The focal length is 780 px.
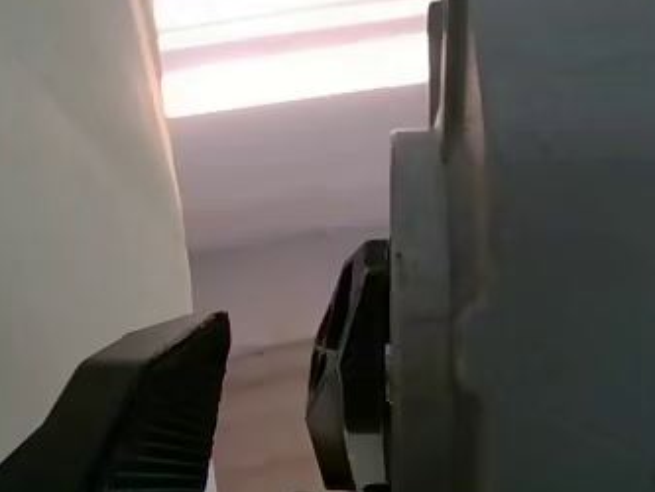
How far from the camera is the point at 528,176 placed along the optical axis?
66mm

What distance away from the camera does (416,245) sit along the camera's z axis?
0.080 m

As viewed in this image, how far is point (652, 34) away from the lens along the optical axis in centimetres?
6.9

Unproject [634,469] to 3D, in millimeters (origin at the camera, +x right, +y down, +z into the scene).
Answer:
(25, 18, 60)

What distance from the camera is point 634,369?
61 millimetres

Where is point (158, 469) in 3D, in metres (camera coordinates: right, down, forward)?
(-0.017, 0.023, 0.081)

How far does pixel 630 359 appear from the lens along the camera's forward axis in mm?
61

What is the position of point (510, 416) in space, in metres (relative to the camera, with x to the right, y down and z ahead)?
(0.015, 0.014, 0.062)

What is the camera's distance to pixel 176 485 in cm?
8.7

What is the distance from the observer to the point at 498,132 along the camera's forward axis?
6.8 cm

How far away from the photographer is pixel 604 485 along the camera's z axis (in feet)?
0.198

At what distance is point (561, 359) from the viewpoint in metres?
0.062
